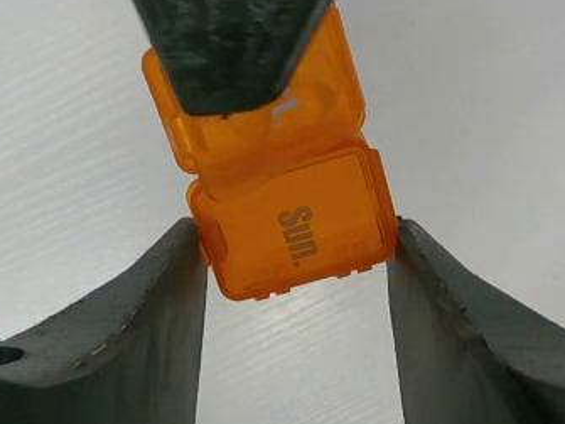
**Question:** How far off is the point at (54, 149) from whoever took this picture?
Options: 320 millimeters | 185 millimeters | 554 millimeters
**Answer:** 320 millimeters

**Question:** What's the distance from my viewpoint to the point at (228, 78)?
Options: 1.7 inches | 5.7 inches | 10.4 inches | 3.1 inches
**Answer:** 3.1 inches

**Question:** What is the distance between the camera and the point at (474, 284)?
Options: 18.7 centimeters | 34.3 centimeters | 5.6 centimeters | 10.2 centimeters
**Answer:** 10.2 centimeters

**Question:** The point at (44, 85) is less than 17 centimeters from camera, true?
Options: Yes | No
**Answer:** No

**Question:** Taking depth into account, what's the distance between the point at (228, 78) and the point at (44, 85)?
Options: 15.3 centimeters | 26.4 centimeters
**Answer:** 26.4 centimeters

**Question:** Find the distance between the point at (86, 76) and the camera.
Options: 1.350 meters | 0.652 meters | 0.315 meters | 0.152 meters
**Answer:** 0.315 meters

